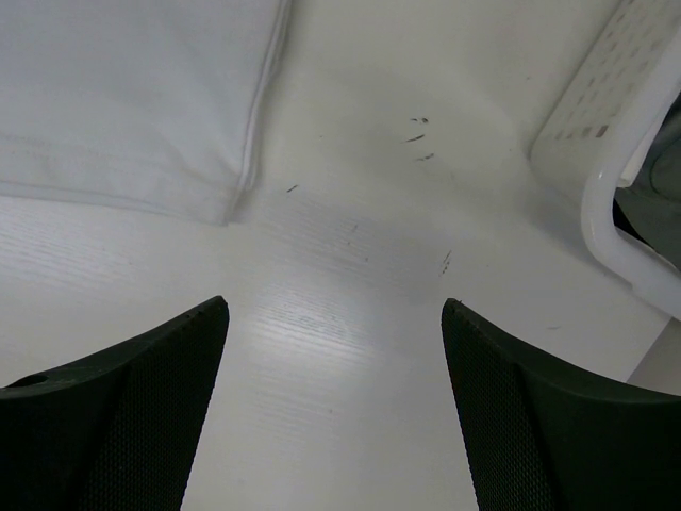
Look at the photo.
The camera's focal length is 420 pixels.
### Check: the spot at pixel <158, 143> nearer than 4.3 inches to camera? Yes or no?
No

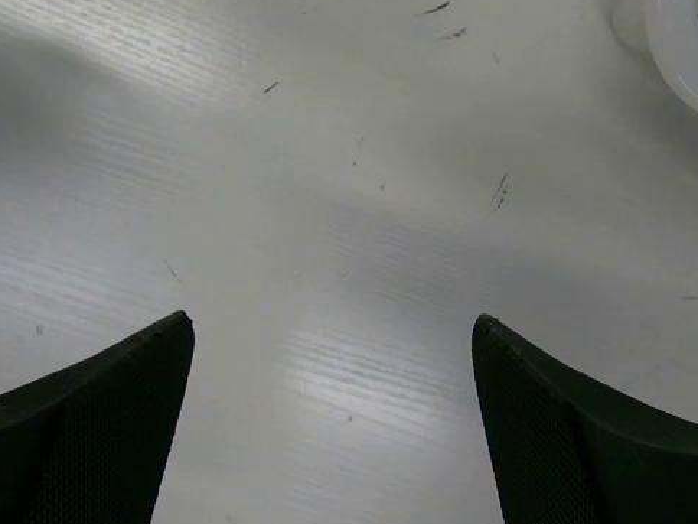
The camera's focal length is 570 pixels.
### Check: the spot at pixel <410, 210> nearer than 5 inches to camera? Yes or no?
No

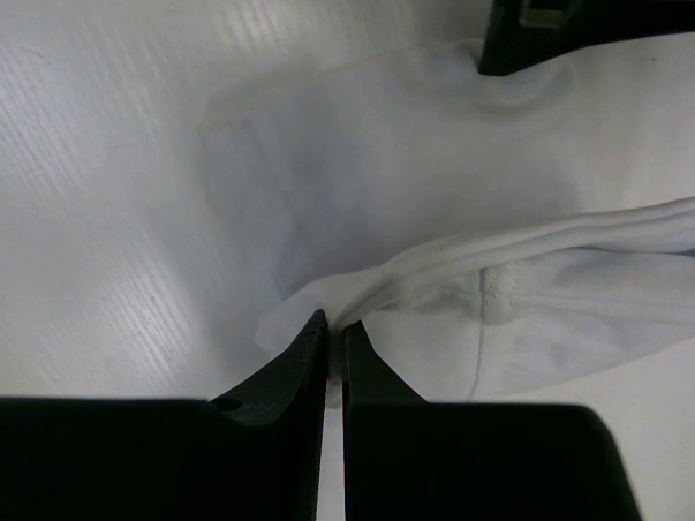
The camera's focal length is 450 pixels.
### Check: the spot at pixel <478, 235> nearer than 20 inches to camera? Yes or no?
Yes

